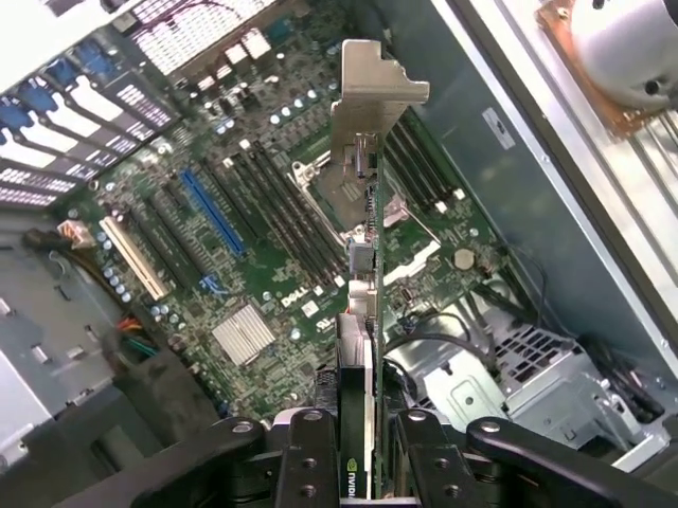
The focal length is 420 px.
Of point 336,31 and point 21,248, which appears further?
point 336,31

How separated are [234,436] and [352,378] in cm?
4.6

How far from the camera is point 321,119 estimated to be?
383 mm

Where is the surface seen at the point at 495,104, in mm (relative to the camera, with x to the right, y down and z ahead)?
(101, -99, 265)

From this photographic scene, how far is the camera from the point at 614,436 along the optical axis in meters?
0.299

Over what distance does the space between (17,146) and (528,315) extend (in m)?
0.441

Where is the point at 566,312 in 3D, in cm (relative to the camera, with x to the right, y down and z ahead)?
(20.3, 4.8, 36.9)

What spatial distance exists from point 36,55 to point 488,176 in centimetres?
31.4

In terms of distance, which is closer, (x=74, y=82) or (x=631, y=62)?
(x=74, y=82)

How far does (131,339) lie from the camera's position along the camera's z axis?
0.344m

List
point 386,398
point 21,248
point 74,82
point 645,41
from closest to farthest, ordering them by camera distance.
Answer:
1. point 386,398
2. point 74,82
3. point 21,248
4. point 645,41

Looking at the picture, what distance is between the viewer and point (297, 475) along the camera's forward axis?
7.8cm

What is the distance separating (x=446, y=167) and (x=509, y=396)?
207 millimetres

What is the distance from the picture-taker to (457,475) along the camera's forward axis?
0.078 meters

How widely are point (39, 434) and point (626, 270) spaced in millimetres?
362

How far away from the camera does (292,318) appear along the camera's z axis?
392mm

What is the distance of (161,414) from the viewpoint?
29.5 cm

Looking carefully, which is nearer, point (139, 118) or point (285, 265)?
point (139, 118)

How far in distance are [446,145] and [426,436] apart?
0.326m

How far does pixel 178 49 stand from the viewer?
32.1 centimetres

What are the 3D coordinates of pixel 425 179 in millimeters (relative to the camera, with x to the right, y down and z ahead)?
(82, -74, 390)

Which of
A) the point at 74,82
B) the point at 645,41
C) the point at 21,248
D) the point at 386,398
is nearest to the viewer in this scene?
the point at 386,398

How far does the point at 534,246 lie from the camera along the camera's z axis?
342 mm
